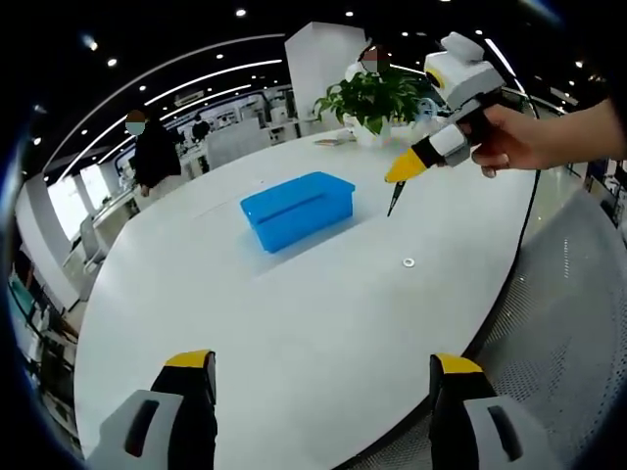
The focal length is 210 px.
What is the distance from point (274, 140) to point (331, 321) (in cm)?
398.3

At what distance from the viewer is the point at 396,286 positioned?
0.23 metres

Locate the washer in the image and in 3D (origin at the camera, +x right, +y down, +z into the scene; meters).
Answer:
(405, 262), at (0.102, 0.012, 0.252)

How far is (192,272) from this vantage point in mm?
299

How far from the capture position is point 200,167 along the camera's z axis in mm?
2833

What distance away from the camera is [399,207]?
352 mm

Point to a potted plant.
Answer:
[377,92]

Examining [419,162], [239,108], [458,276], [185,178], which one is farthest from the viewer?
[239,108]

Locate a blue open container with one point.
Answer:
(298, 209)

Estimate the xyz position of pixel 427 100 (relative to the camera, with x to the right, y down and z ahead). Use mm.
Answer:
(375, -563, 535)

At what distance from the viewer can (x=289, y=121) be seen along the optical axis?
2538 millimetres

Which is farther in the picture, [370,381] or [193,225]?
[193,225]

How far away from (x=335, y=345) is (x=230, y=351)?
114 millimetres

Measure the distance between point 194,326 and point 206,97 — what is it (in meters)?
5.50

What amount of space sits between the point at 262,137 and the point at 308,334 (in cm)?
171.4

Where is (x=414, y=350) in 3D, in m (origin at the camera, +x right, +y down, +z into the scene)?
(0.084, 0.090, 0.167)

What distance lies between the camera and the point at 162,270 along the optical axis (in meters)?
0.32

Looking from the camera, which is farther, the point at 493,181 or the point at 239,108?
the point at 239,108

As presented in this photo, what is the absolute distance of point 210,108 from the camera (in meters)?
3.43

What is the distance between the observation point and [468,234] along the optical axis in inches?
10.68
